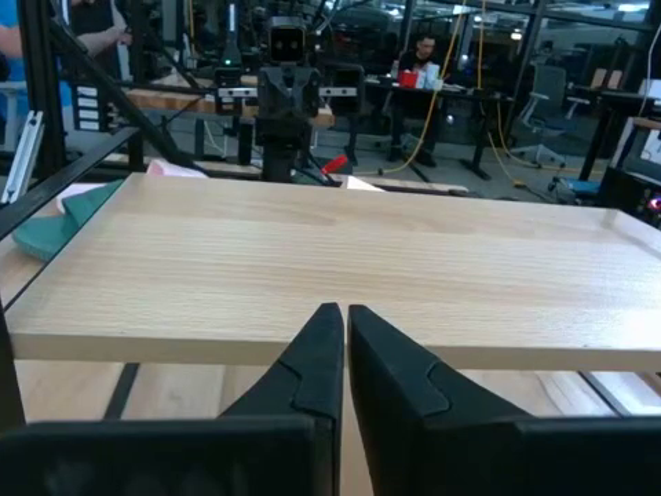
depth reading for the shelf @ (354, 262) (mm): 228
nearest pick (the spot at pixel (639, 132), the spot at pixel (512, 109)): spot at pixel (639, 132)
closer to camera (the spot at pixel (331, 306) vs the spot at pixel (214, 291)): spot at pixel (331, 306)
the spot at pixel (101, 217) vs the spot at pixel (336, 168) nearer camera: spot at pixel (101, 217)
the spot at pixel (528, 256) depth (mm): 269
